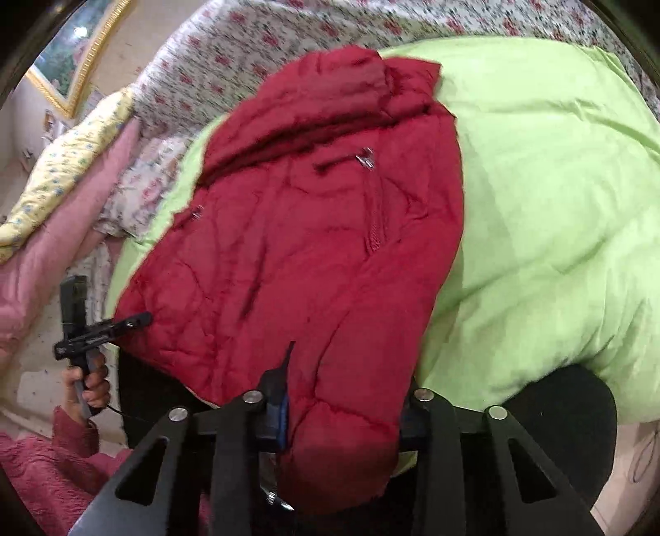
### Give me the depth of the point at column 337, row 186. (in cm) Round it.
Approx. 23 cm.

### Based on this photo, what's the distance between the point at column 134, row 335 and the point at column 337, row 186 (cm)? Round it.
Approx. 34 cm.

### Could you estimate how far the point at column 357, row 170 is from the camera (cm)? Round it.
Approx. 23 cm.

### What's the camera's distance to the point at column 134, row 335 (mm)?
Approx. 277 mm.

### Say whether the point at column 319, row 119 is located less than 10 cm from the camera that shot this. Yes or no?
No.

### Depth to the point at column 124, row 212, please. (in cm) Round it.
Approx. 55 cm.

